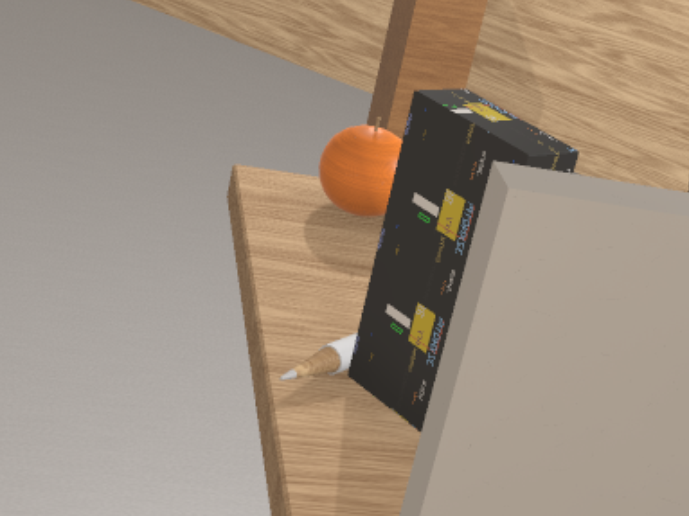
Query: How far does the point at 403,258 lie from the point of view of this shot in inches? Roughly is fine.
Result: 31
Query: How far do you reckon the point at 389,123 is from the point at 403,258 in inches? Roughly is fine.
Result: 75
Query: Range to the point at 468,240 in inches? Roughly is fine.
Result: 30
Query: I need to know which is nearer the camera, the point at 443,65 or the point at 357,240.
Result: point at 357,240
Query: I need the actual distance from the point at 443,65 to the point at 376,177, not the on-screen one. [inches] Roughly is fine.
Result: 65
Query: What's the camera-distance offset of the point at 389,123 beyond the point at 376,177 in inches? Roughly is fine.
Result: 65
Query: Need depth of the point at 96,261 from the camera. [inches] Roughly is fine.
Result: 100
